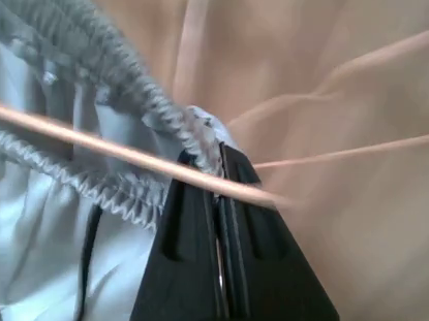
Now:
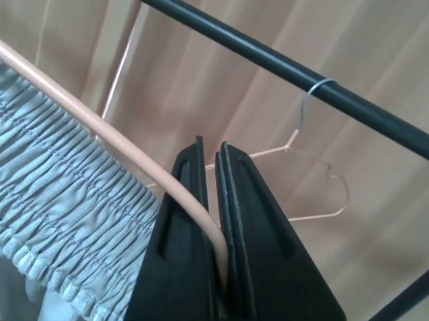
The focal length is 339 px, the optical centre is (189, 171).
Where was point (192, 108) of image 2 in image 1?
[287, 22]
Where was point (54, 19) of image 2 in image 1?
out of view
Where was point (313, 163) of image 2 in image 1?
out of view
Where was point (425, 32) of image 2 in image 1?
out of view
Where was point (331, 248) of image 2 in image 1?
out of view
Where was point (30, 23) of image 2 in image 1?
out of view
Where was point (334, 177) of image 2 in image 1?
out of view
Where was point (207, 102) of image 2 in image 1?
[306, 9]
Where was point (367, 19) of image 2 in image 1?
out of view
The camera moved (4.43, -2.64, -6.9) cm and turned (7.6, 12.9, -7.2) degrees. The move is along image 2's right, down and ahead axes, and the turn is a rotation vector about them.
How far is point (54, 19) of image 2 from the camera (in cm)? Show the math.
In image 1: out of view, so can't triangulate
Estimated depth ≈ 62.1 cm
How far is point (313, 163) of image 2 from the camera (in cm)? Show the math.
In image 1: out of view, so can't triangulate
Estimated depth ≈ 58.1 cm
